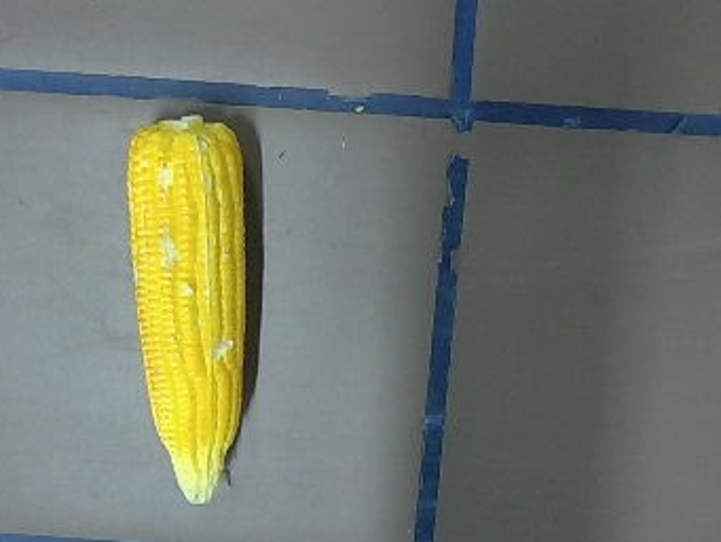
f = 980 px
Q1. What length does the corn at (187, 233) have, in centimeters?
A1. My estimate is 18.3 centimeters.

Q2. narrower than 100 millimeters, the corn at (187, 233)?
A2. yes

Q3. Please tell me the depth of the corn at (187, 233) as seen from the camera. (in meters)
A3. That's 0.423 meters.

